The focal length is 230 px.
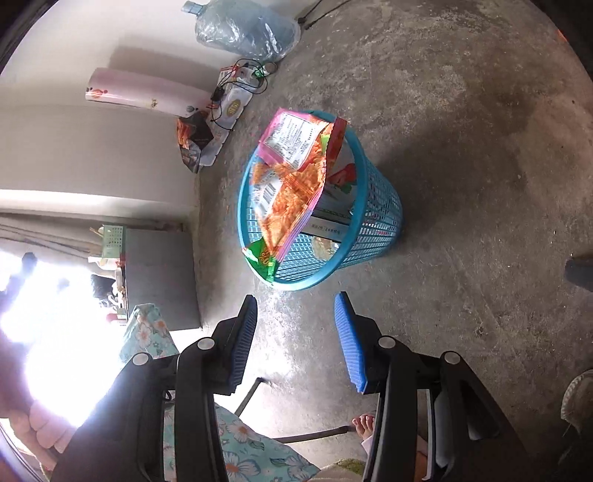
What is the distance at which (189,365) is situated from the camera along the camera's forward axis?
0.065m

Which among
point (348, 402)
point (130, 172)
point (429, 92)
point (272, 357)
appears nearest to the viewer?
point (429, 92)

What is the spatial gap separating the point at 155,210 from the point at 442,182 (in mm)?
1306

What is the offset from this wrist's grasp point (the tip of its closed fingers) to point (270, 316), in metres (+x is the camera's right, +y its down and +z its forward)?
(-0.074, 0.179, 0.536)

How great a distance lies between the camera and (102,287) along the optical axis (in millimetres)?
1160

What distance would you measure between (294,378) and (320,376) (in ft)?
0.345

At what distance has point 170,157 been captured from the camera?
1142mm

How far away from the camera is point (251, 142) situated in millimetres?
803

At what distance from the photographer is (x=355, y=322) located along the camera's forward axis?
0.095m

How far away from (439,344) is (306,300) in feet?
1.096

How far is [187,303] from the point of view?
3.706 ft

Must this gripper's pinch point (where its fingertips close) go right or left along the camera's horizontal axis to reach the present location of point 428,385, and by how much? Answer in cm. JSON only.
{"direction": "right", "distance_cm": 5.0}

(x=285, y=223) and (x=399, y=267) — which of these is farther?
(x=399, y=267)

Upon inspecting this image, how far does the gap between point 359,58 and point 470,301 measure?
0.630 metres

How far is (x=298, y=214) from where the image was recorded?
19.6cm

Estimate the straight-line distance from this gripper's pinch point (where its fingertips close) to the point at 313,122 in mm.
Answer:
180

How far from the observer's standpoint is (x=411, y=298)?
0.364 m

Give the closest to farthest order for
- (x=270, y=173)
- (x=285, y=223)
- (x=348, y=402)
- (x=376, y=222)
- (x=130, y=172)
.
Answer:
(x=285, y=223) < (x=270, y=173) < (x=376, y=222) < (x=348, y=402) < (x=130, y=172)

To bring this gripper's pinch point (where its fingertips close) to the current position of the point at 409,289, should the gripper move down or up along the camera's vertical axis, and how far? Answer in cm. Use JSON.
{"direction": "down", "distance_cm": 4.3}

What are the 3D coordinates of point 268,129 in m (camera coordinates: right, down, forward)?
(-0.037, -0.165, 0.297)

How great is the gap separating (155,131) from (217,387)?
1.529 m

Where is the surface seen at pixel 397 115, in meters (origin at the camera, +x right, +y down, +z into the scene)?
(0.215, -0.271, 0.386)

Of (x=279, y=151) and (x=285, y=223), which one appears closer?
(x=285, y=223)

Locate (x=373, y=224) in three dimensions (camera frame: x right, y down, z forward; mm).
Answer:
(101, -26, 279)

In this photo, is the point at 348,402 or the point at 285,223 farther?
the point at 348,402

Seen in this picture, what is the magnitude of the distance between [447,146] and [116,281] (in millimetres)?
1457

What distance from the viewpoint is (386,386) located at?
2.37 inches
